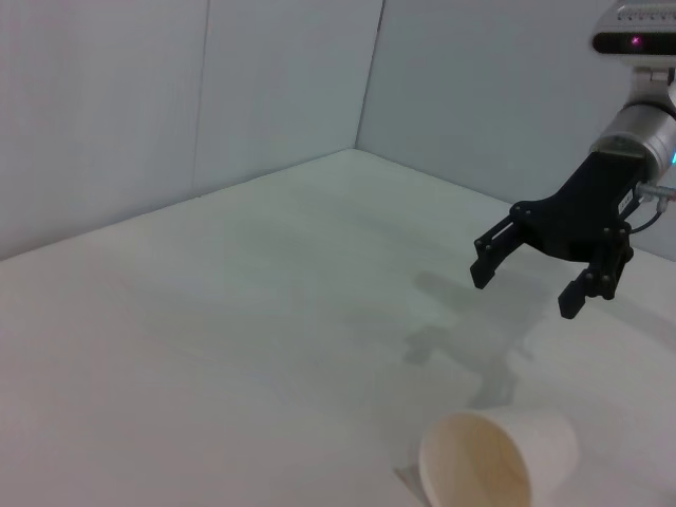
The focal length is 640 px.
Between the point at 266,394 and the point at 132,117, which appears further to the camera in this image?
the point at 132,117

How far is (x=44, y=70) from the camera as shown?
19.60 inches

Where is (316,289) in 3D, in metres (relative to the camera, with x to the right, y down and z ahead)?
(-0.013, 0.031, 0.583)

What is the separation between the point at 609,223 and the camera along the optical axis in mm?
417

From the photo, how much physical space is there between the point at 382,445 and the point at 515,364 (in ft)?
0.576

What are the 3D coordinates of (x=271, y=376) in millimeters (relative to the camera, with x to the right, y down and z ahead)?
(-42, 85, 457)

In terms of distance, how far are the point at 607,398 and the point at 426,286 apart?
0.189 meters

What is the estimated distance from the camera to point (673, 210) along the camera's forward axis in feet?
2.731

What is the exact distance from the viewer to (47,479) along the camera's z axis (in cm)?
34.0

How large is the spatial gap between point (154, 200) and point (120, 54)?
0.516ft

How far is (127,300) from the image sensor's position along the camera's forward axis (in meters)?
0.504

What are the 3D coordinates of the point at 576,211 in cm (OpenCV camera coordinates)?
(16.5, -3.0, 43.5)

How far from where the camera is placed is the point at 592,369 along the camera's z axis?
1.843 feet

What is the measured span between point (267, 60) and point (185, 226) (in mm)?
228

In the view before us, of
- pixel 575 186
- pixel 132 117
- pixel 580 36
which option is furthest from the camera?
pixel 580 36

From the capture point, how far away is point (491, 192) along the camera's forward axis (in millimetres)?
935

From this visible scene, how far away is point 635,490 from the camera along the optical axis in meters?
0.431

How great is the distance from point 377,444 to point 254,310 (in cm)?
16.5

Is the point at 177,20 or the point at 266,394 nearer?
the point at 266,394

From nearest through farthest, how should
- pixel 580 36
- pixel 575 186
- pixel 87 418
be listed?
pixel 87 418
pixel 575 186
pixel 580 36

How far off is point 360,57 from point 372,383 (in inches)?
23.43

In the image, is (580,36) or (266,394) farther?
(580,36)

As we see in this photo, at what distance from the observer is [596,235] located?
0.415m
